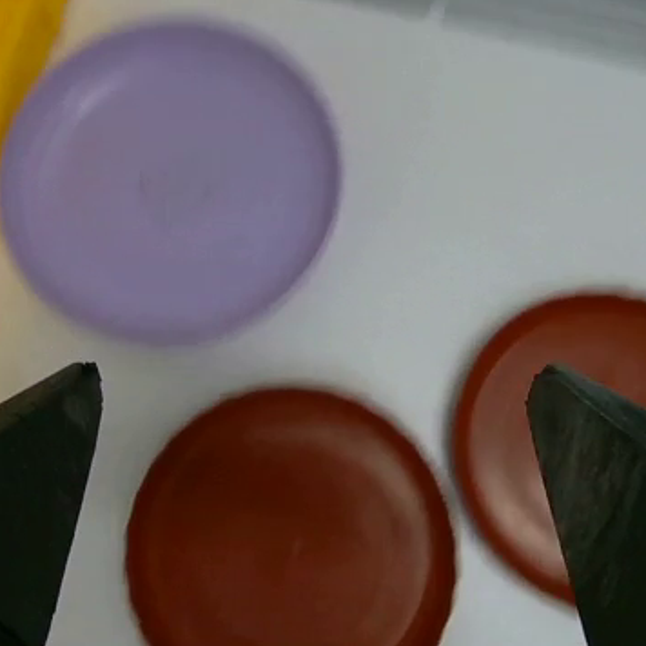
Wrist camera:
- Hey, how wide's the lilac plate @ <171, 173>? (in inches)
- 7.9 in
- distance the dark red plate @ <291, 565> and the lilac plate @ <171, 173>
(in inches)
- 9.5 in
